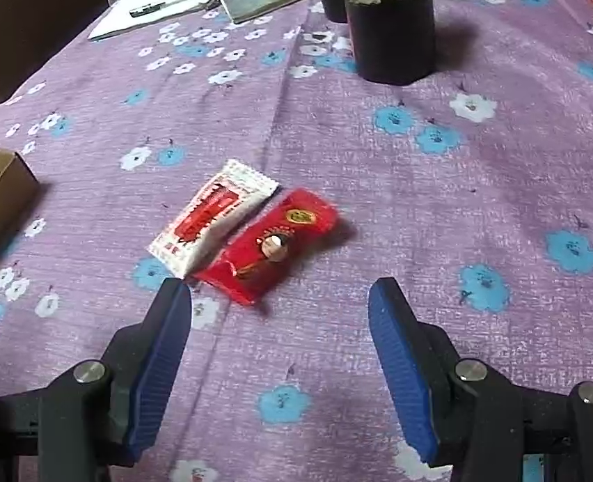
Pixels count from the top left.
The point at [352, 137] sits 23.9 centimeters from the camera.
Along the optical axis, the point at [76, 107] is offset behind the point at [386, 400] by 21.1 centimeters.
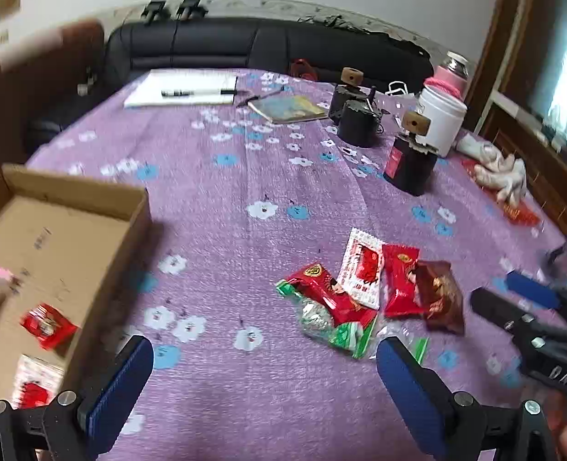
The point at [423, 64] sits 121.9 centimeters from the camera.
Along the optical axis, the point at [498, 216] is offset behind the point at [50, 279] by 15.3 centimeters.
